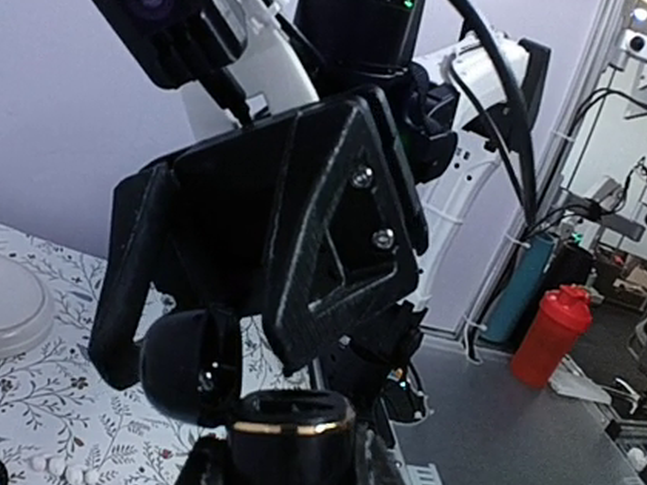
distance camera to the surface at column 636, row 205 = 788mm
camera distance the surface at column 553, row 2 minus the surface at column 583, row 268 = -201mm
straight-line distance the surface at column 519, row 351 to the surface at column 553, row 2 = 557mm
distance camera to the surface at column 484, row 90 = 393mm
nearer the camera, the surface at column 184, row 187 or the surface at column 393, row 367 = the surface at column 184, row 187
